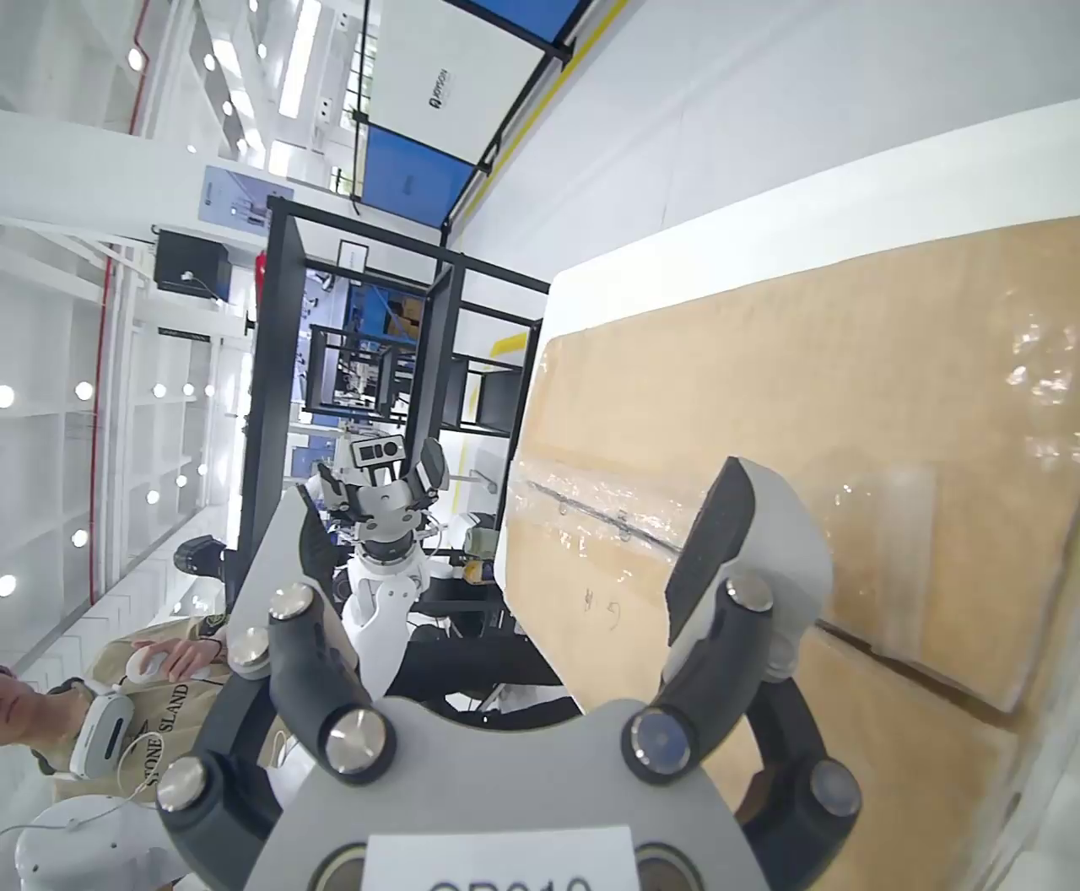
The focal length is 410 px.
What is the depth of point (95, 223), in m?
2.693
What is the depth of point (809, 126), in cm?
90.8
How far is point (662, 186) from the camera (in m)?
1.359
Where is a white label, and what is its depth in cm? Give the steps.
Pixel: (564, 858)
Edges: (365, 858), (634, 858)
Size in pixels = 634 - 365 = 269 px
True size ≈ 3.5 cm
Distance from the camera = focal length × true size / size in pixels = 410 × 3.5 / 269 = 5.3 cm
